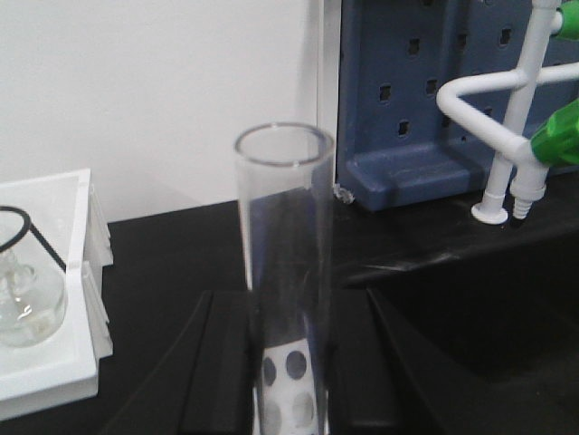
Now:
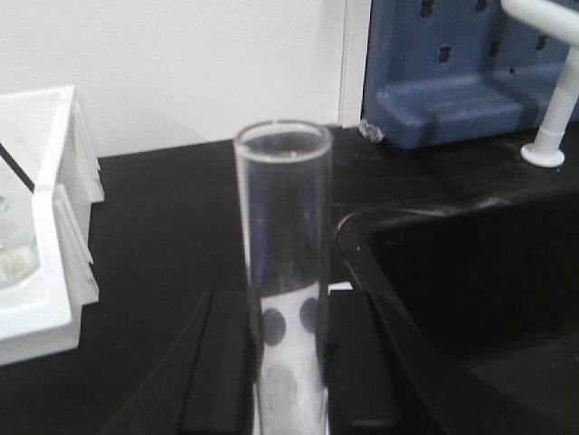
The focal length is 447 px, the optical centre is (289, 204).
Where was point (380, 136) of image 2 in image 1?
[351, 198]
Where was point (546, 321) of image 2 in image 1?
[506, 358]
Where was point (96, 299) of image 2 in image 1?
[110, 353]
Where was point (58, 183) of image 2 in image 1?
[84, 260]
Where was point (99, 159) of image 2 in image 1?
[108, 226]
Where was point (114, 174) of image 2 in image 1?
[120, 238]
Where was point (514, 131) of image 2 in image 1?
[465, 193]
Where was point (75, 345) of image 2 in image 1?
[95, 393]
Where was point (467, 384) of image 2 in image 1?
on the gripper
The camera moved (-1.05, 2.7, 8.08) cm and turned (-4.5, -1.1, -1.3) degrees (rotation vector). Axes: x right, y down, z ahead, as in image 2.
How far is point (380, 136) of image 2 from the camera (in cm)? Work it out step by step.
Match in image 1: (351, 198)
Lens distortion: small
Corrected for the turn = (351, 198) rotated by (4.5, 1.1, 1.3) degrees = (361, 164)
Parallax in y = 164 − 136 = 28 px
Pixels from centre = 164 − 204 = -40 px
Depth = (focal length × move down − pixels from centre × move ahead) / parallax = (447 × 2.7 − (-40) × 8.08) / 28 = (1206.9 − (-323.2)) / 28 = 1530.1 / 28 = 54.6 cm
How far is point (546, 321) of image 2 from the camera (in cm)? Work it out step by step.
Match in image 1: (506, 358)
Lens distortion: small
Corrected for the turn = (506, 358) rotated by (4.5, 1.1, 1.3) degrees = (508, 326)
Parallax in x = 508 − 546 = -38 px
Pixels from centre = 508 − 289 = 219 px
Depth = (focal length × move right − pixels from centre × move ahead) / parallax = (447 × (-1.05) − 219 × 8.08) / (-38) = (-469.35 − 1769.52) / (-38) = -2238.87 / (-38) = 58.9 cm
